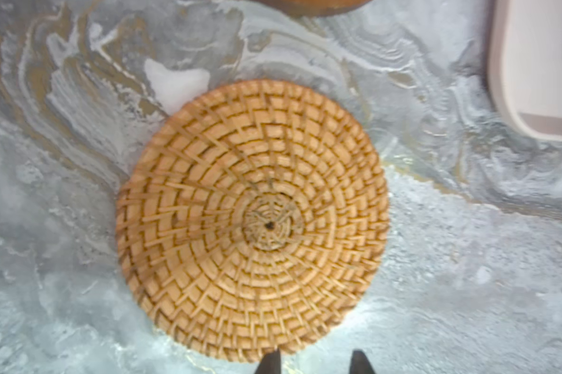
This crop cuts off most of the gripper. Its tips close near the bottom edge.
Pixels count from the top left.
- How far ahead along the tool axis is the tan rattan coaster at (253, 223) from the TCP?
- 1.8 in
- Is the tan rattan coaster at (253, 223) left or right of the gripper, and by how much?
- 0.9 in left
